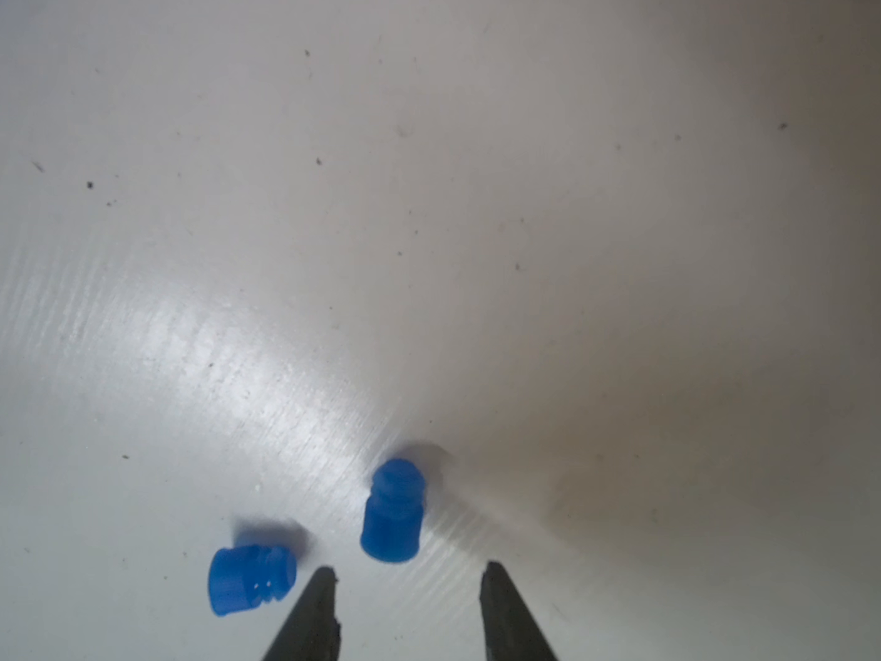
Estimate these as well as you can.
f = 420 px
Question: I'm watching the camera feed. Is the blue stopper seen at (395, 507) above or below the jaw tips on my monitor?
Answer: above

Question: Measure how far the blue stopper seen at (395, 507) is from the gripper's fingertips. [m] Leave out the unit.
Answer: 0.018

